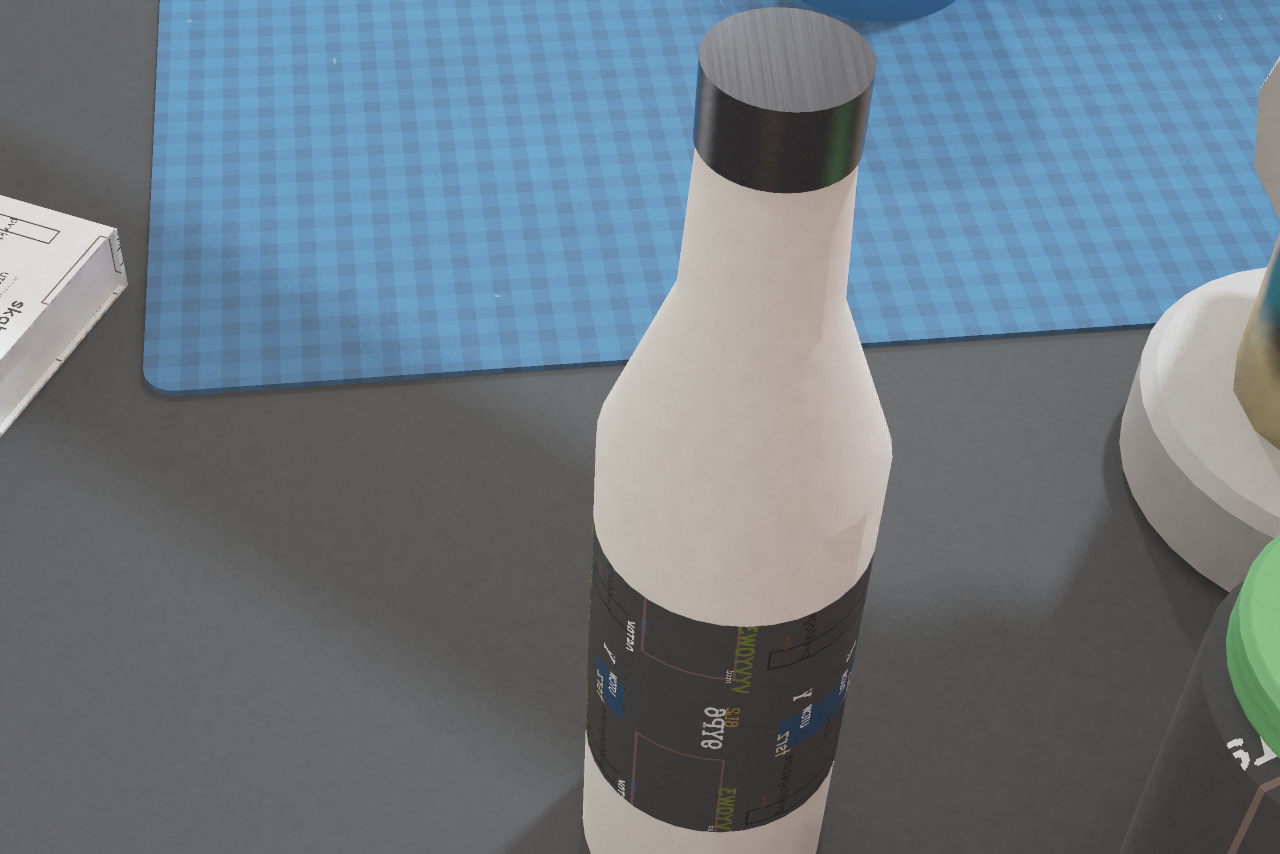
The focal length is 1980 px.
Relative to the camera, the spot at pixel (1125, 315) sits at a depth of 63.4 cm.
Measured in 3D, the distance from the spot at pixel (85, 434) to the bottle seen at (740, 471) is 27.8 cm.
The bottle seen at (740, 471) is at a depth of 37.2 cm.
From the lens, the spot at pixel (951, 353) is about 62.2 cm away.
